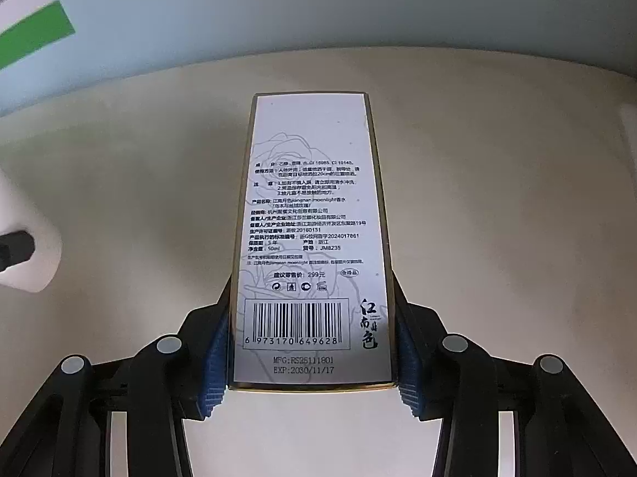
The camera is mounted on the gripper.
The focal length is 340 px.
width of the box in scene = 0.044 meters
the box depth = 0.091 meters
